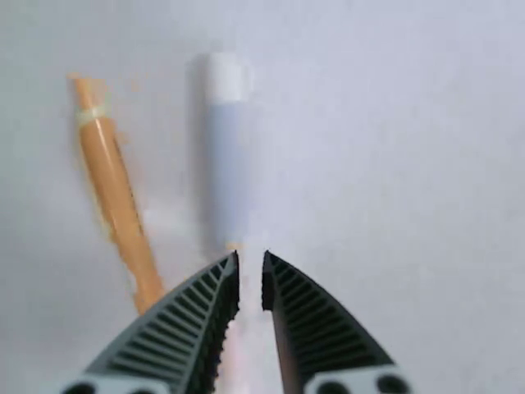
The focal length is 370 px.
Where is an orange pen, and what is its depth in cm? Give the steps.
Pixel: (116, 206)
Endpoints: (94, 198), (131, 187)
Span in the image = √((131 - 94)² + (198 - 187)²) = 39 px
Actual span ≈ 1.5 cm
Distance from the camera = focal length · actual span / span in the image = 370 · 1.5 / 39 = 14.2 cm
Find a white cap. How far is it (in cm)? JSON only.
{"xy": [227, 79], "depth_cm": 13.3}
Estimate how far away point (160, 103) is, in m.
0.135
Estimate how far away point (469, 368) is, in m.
0.177
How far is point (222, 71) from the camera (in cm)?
13.2
